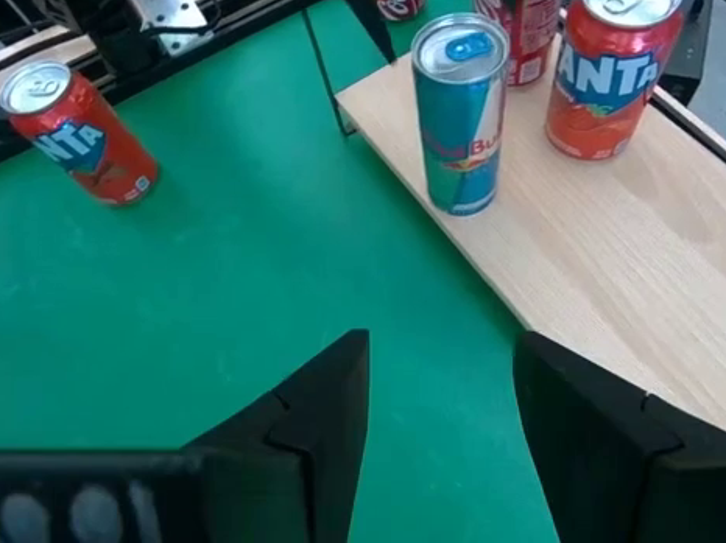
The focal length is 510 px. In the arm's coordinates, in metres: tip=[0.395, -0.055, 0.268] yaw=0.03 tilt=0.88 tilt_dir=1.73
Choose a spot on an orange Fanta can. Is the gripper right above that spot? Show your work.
Orange Fanta can: at (602, 69)
Where the gripper would land: (468, 484)
Gap right in the picture ≈ 0.096 m
Gap up in the picture ≈ 0.212 m
Picture right, in the arm's axes = (cos(yaw), sin(yaw)) = (cos(0.03), sin(0.03)) = (1.000, 0.030)
Picture up, in the arm's axes = (-sin(yaw), cos(yaw)) = (-0.030, 1.000)
Move = gap right · picture right + gap up · picture up = 0.096 · (1.000, 0.030) + 0.212 · (-0.030, 1.000) = (0.090, 0.215) m
Target = tip + move = (0.395, -0.055) + (0.090, 0.215) = (0.485, 0.160) m
Distance to move = √(0.090² + 0.215²) = 0.233 m
Lined up (within 0.02 m)? 0.233 ≥ 0.02, so no
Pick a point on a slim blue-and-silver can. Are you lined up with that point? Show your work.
Slim blue-and-silver can: at (458, 115)
Where the gripper would land: (468, 484)
Gap right in the picture ≈ 0.009 m
Gap up in the picture ≈ 0.175 m
Picture right, in the arm's axes = (cos(yaw), sin(yaw)) = (cos(0.03), sin(0.03)) = (1.000, 0.030)
Picture up, in the arm's axes = (-sin(yaw), cos(yaw)) = (-0.030, 1.000)
Move = gap right · picture right + gap up · picture up = 0.009 · (1.000, 0.030) + 0.175 · (-0.030, 1.000) = (0.004, 0.175) m
Target = tip + move = (0.395, -0.055) + (0.004, 0.175) = (0.399, 0.120) m
Distance to move = √(0.004² + 0.175²) = 0.175 m
Lined up (within 0.02 m)? 0.175 ≥ 0.02, so no
